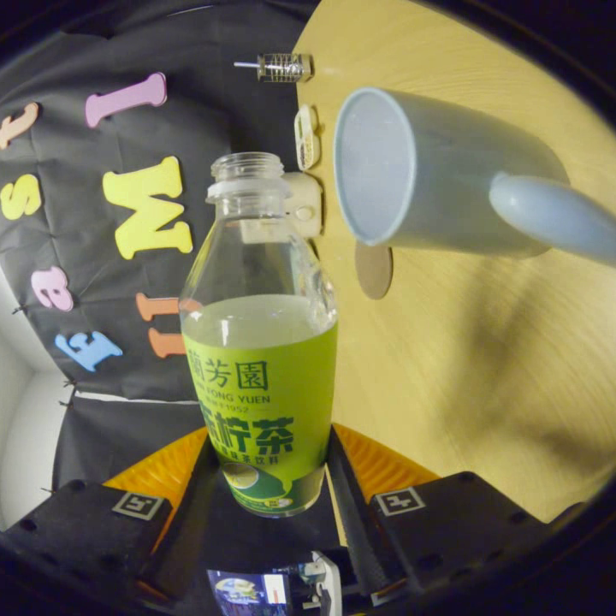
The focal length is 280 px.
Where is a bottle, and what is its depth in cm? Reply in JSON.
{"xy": [255, 302], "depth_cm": 8.4}
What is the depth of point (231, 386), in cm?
8.6
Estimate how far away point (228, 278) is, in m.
0.086
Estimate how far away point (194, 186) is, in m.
0.680
